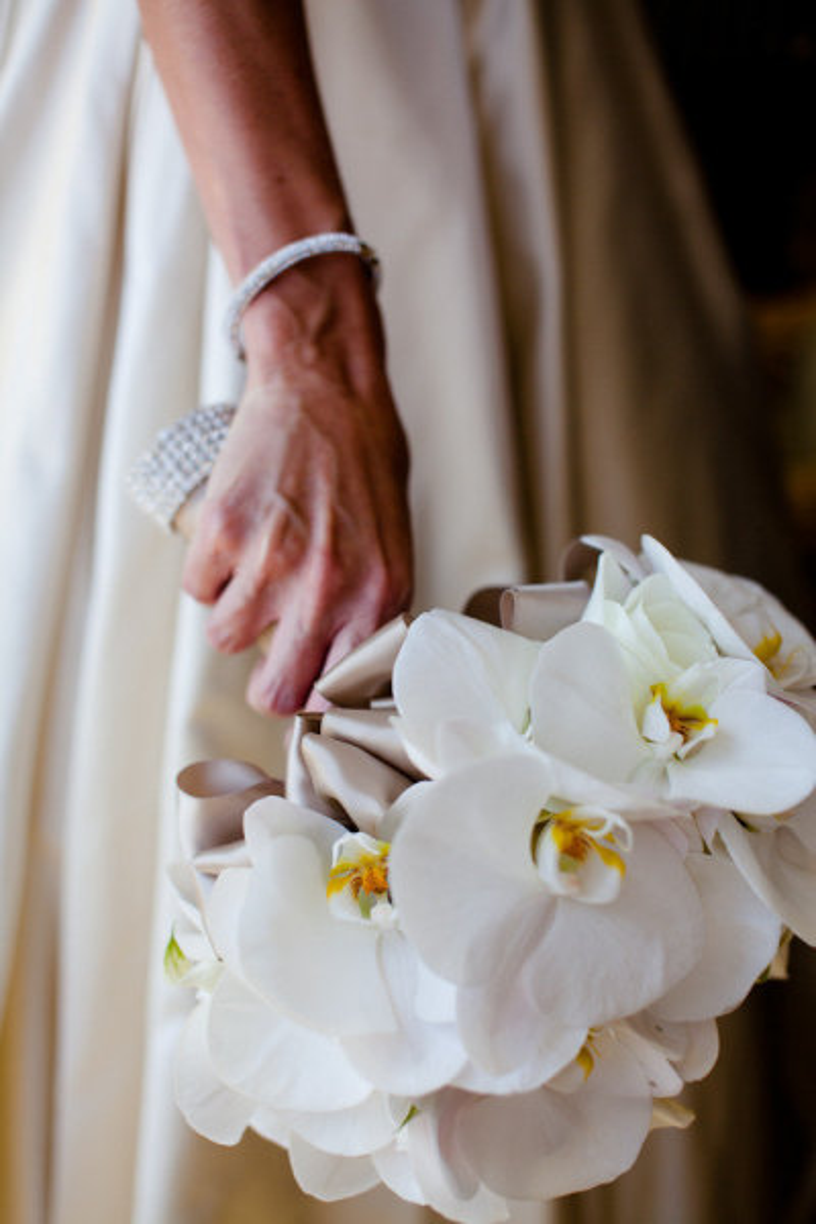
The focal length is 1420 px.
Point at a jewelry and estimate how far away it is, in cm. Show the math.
Location: (286, 262)
Endpoints: (225, 317), (355, 235)
Apparent span = sqrt((355 - 225)^2 + (317 - 235)^2) = 154 px
True span ≈ 6.6 cm
Depth = focal length * true span / apparent span = 1420 * 6.6 / 154 = 60.9 cm
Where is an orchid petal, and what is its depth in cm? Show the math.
Location: (307, 931)
Endpoints: (264, 800), (343, 1033)
Apparent span = sqrt((343 - 264)^2 + (1033 - 800)^2) = 246 px
True span ≈ 7.7 cm
Depth = focal length * true span / apparent span = 1420 * 7.7 / 246 = 44.4 cm
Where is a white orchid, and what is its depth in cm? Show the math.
Location: (535, 916)
Endpoints: (417, 790), (633, 1010)
Apparent span = sqrt((633 - 417)^2 + (1010 - 790)^2) = 308 px
True span ≈ 9.2 cm
Depth = focal length * true span / apparent span = 1420 * 9.2 / 308 = 42.4 cm
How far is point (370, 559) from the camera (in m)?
0.59
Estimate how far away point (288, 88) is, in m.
0.62
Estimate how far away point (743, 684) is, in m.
0.46
